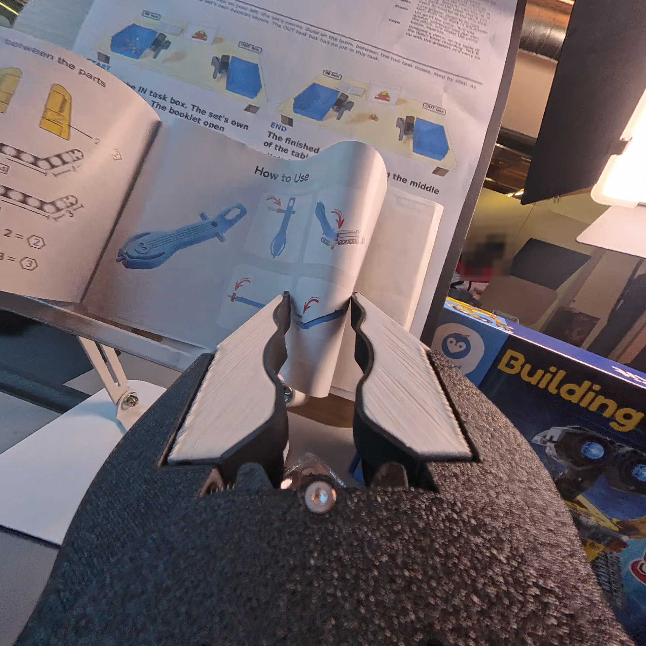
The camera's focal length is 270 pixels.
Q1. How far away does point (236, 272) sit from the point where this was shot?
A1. around 16.5 centimeters

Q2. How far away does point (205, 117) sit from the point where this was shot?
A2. around 18.1 centimeters

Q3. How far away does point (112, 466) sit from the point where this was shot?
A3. around 6.0 centimeters

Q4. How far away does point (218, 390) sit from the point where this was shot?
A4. around 7.9 centimeters

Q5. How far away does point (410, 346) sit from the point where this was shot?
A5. around 9.7 centimeters

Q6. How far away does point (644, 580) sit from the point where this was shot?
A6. around 20.2 centimeters

